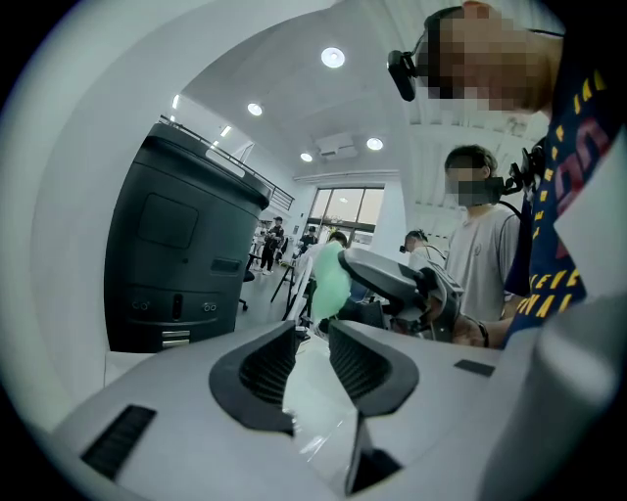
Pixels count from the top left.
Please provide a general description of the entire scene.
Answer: The photo is a wide, fisheye view of a bright indoor space with white walls and round ceiling lights, seen from a gripper with dark, ribbed fingers. A large black case-like object stands on the left, and a pale green object is visible near the centre beside another dark and grey device. Several people are present, including one in a dark patterned top and one in a light T-shirt on the right.
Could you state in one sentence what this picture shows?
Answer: The picture shows a gripper's view of a bright white room in which several people are present, with a large black object on the left and a pale green item near the centre.
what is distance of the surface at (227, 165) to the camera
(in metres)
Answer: 0.343
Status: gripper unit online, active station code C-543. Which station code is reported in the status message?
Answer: The code is C-543.
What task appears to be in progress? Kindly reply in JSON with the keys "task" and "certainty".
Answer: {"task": "handling a pale green object with gripper devices", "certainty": "low"}
